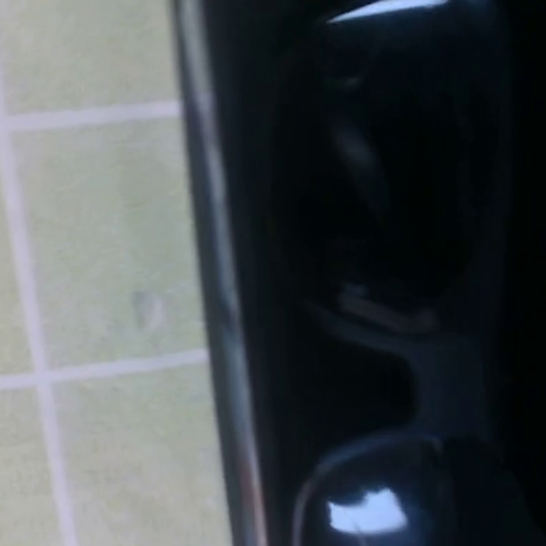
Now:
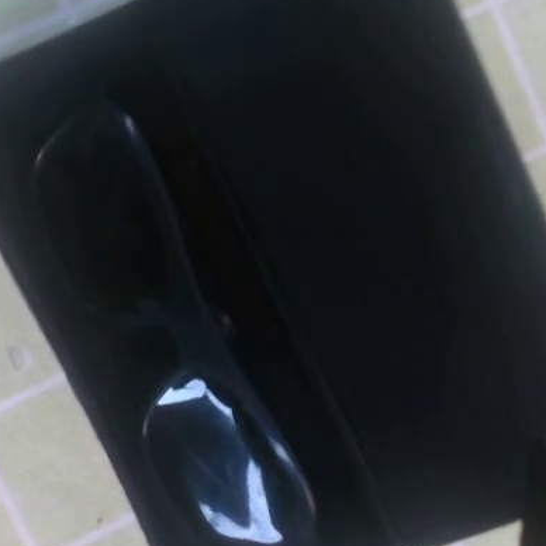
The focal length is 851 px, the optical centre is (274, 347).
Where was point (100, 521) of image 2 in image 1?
out of view
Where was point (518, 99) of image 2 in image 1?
out of view
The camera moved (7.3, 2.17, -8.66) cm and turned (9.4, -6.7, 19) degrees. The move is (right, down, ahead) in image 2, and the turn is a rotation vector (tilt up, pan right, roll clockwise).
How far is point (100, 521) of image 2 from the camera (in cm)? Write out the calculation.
In image 1: out of view, so can't triangulate
Depth by eye ≈ 25.7 cm
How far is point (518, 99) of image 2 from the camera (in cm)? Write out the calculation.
In image 1: out of view, so can't triangulate
Depth by eye ≈ 28.1 cm
